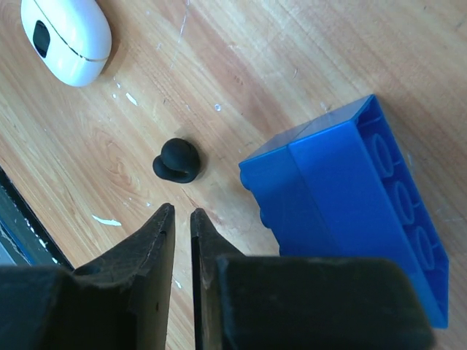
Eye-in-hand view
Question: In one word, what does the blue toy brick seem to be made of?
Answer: Plastic

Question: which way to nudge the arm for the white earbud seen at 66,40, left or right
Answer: left

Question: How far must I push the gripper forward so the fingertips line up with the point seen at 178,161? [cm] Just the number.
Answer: 1.7

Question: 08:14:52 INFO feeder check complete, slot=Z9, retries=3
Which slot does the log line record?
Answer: The log line records slot Z9.

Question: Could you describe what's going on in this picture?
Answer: A camera looks down past dark gripper fingers at a light wood-grain surface. A few items are spread out on it, including a blue toy brick shape, a small rounded black object and a smooth white object with a dark oval mark. Part of something dark also shows at the left edge.

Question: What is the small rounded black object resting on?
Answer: The small rounded black object is resting on a wood-grain surface.

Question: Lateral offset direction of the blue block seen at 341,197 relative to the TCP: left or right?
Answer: right

